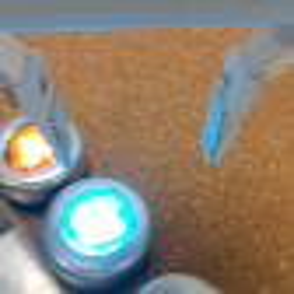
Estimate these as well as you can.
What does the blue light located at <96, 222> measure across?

4.4 cm

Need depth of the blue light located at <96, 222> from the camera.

22.1 cm

